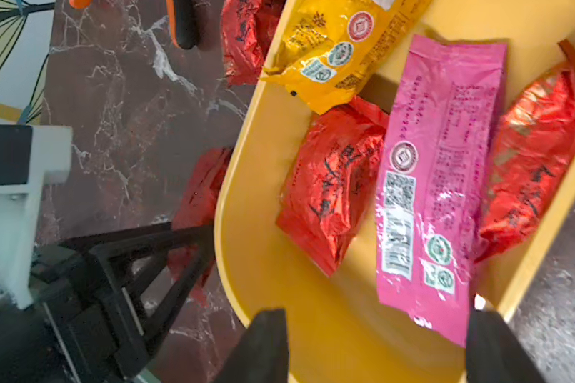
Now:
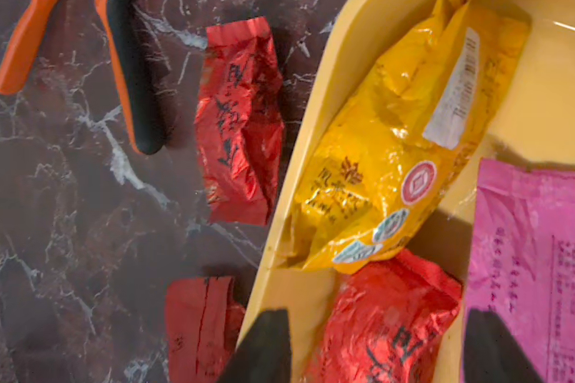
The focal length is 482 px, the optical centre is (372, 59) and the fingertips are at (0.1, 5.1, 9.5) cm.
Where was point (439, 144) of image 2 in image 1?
[376, 3]
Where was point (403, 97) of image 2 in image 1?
out of view
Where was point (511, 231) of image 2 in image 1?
[426, 78]
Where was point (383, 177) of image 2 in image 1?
[337, 19]
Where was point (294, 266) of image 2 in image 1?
[276, 74]
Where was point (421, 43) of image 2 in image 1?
out of view
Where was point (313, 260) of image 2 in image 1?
[288, 70]
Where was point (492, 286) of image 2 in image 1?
[407, 109]
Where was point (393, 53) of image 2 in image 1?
out of view
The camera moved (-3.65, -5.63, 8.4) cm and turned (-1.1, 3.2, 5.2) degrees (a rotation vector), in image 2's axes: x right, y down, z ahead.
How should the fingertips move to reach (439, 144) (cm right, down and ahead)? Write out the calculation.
In image 1: (376, 3)
Lens distortion: small, but non-square pixels can throw off triangulation
Estimated depth ~ 15.7 cm
Right of the camera ~ 2.2 cm
Down from the camera ~ 2.6 cm
Offset = (right, down, depth) - fingertips = (2.2, 2.6, 15.7) - (0.1, 5.1, 9.5) = (2.1, -2.5, 6.2) cm
If I closed now, would that point be between the fingertips? no
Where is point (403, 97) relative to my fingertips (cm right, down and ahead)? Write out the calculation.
In image 1: out of view, so can't triangulate
Estimated depth ~ 15.6 cm
Right of the camera = (x - centre x) * depth / focal length = (403 - 372) * 15.6 / 482 = 1.0 cm
Down from the camera = (y - centre y) * depth / focal length = (97 - 59) * 15.6 / 482 = 1.2 cm
Offset = (right, down, depth) - fingertips = (1.0, 1.2, 15.6) - (0.1, 5.1, 9.5) = (0.9, -3.9, 6.1) cm
If I closed now, would that point be between the fingertips? no
